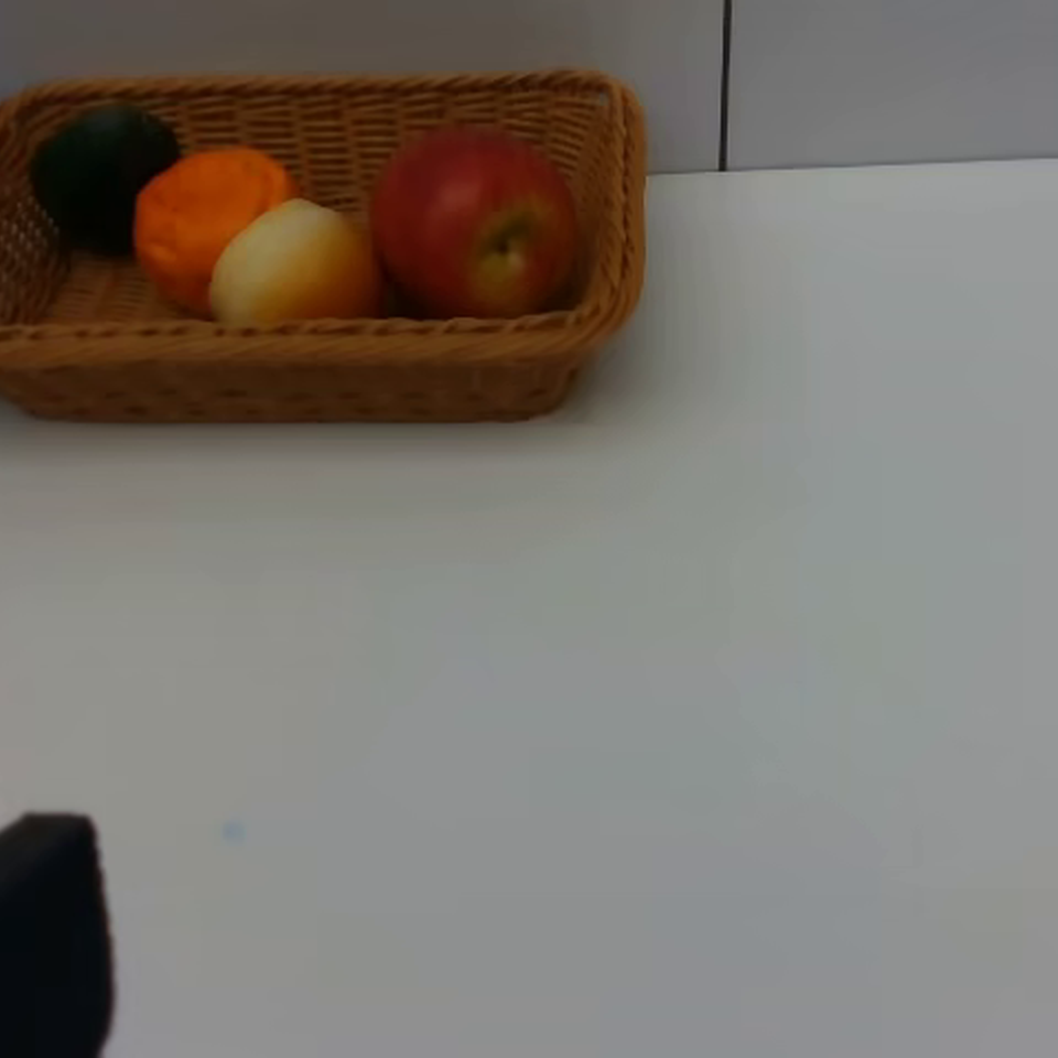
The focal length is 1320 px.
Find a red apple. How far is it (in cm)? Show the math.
Position in the image: (479, 221)
Opposite edges: (371, 222), (576, 222)
Apparent size = 576 - 371 = 205 px
Actual size ~ 8.4 cm
Distance from the camera = focal length * actual size / apparent size = 1320 * 8.4 / 205 = 54.1 cm
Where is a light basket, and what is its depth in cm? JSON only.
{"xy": [316, 364], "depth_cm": 50.0}
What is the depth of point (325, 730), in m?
0.457
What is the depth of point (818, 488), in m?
0.529
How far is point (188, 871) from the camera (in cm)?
42.3
